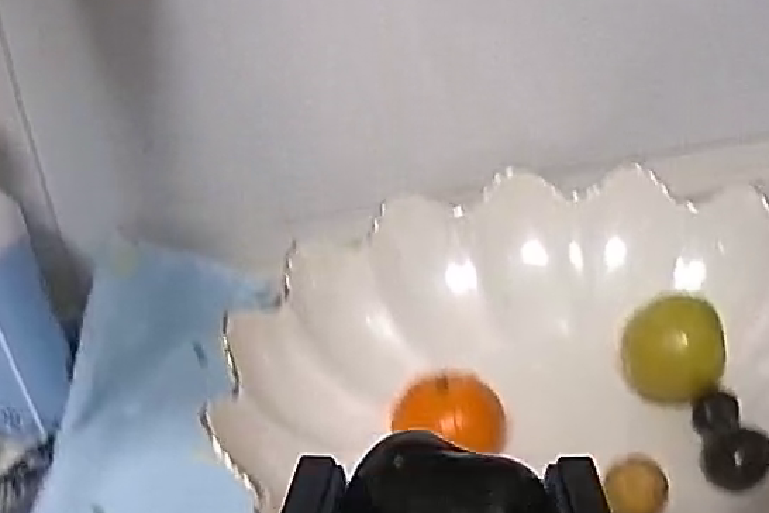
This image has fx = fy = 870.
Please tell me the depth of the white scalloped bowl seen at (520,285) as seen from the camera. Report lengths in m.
0.438 metres

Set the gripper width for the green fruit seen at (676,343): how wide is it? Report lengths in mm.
46 millimetres

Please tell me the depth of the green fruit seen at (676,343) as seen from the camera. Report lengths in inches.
14.0 inches

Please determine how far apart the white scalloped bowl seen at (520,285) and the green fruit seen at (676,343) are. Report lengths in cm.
10.4 centimetres

